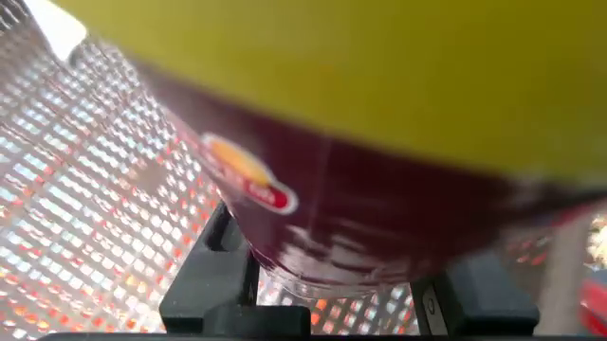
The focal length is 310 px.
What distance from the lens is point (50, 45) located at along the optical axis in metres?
0.33

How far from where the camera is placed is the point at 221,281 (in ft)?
0.24

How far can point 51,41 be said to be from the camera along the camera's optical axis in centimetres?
33.4

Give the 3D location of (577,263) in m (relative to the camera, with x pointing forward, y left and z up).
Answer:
(0.165, -0.143, -0.046)

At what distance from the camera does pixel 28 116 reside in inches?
12.08

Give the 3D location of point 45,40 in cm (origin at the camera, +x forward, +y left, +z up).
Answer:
(33.4, 27.5, 14.5)

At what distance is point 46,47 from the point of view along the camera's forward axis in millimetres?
332

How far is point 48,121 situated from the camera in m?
0.30

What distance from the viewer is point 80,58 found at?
32.3 cm

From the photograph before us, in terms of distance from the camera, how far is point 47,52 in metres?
0.33

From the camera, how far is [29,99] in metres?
0.31
